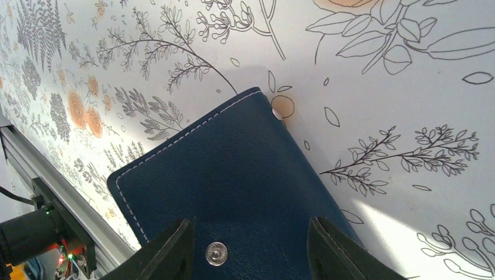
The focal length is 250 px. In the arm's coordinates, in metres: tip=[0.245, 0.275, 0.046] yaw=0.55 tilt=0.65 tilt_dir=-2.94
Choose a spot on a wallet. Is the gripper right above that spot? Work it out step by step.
Wallet: pixel (227, 176)
Spot straight below the gripper: (268, 219)
Offset right in the picture ~ -0.018 m
Offset up in the picture ~ 0.017 m
Picture right, in the arm's axes = (cos(yaw), sin(yaw)) = (cos(0.55), sin(0.55)) = (0.853, 0.523)
Picture up, in the arm's axes = (-sin(yaw), cos(yaw)) = (-0.523, 0.853)
Move = offset right * picture right + offset up * picture up = -0.018 * (0.853, 0.523) + 0.017 * (-0.523, 0.853) = (-0.024, 0.005) m
New position = tip + move = (0.245, 0.275) + (-0.024, 0.005) = (0.221, 0.280) m
Length of the move = sqrt((-0.024)**2 + 0.005**2) = 0.025 m
Lined up (within 0.02 m)? 0.025 >= 0.02, so no
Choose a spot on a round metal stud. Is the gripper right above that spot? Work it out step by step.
Round metal stud: pixel (217, 253)
Spot straight below the gripper: (268, 219)
Offset right in the picture ~ -0.015 m
Offset up in the picture ~ -0.013 m
Picture right, in the arm's axes = (cos(yaw), sin(yaw)) = (cos(0.55), sin(0.55)) = (0.853, 0.523)
Picture up, in the arm's axes = (-sin(yaw), cos(yaw)) = (-0.523, 0.853)
Move = offset right * picture right + offset up * picture up = -0.015 * (0.853, 0.523) + (-0.013) * (-0.523, 0.853) = (-0.006, -0.019) m
New position = tip + move = (0.245, 0.275) + (-0.006, -0.019) = (0.239, 0.256) m
Length of the move = sqrt((-0.006)**2 + (-0.019)**2) = 0.01992 m
Lined up (within 0.02 m)? 0.01992 < 0.02, so yes
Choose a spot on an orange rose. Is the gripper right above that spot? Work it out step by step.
Orange rose: pixel (76, 107)
Spot straight below the gripper: (268, 219)
Offset right in the picture ~ -0.259 m
Offset up in the picture ~ 0.033 m
Picture right, in the arm's axes = (cos(yaw), sin(yaw)) = (cos(0.55), sin(0.55)) = (0.853, 0.523)
Picture up, in the arm's axes = (-sin(yaw), cos(yaw)) = (-0.523, 0.853)
Move = offset right * picture right + offset up * picture up = -0.259 * (0.853, 0.523) + 0.033 * (-0.523, 0.853) = (-0.238, -0.107) m
New position = tip + move = (0.245, 0.275) + (-0.238, -0.107) = (0.007, 0.168) m
Length of the move = sqrt((-0.238)**2 + (-0.107)**2) = 0.261 m
Lined up (within 0.02 m)? 0.261 >= 0.02, so no
